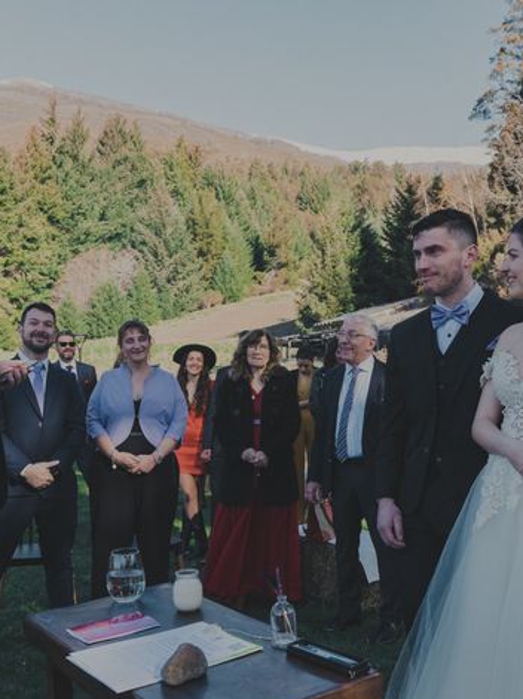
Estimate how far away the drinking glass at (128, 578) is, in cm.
307.0
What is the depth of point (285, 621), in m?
2.641
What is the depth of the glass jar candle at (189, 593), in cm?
300.2
